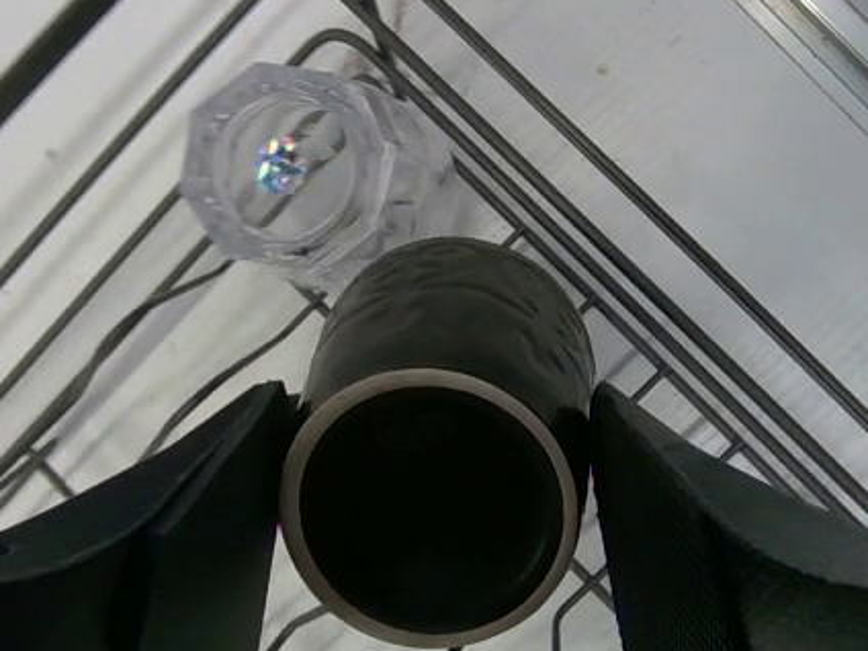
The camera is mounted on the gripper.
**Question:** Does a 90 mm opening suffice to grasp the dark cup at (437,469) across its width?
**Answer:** Yes

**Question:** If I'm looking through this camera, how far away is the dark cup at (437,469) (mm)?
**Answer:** 133 mm

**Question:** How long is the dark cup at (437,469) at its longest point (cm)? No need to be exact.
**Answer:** 7 cm

